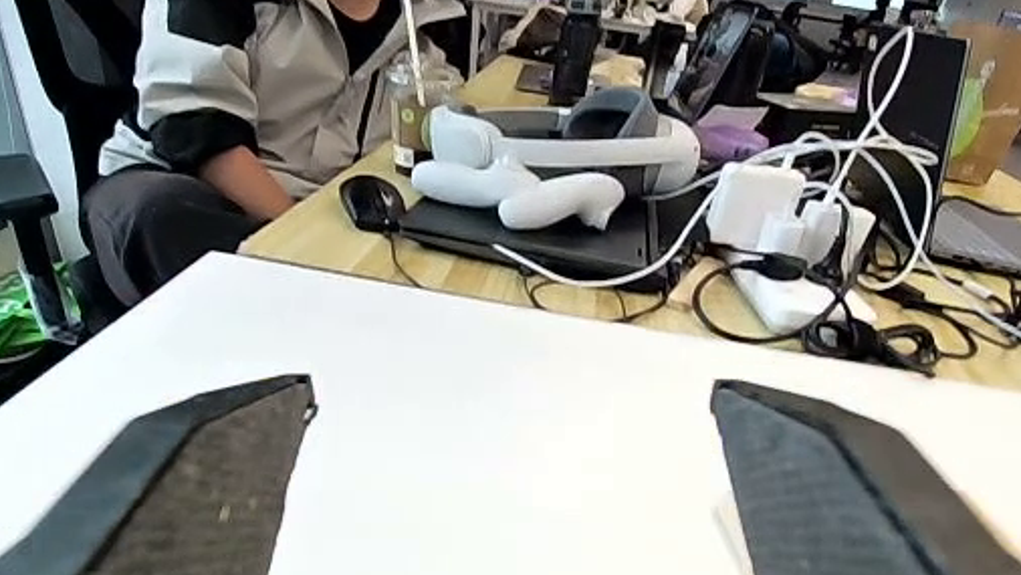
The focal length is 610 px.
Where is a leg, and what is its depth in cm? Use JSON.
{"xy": [156, 220], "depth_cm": 74.9}
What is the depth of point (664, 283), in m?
0.592
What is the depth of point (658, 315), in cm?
56.0
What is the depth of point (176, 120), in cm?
84.1
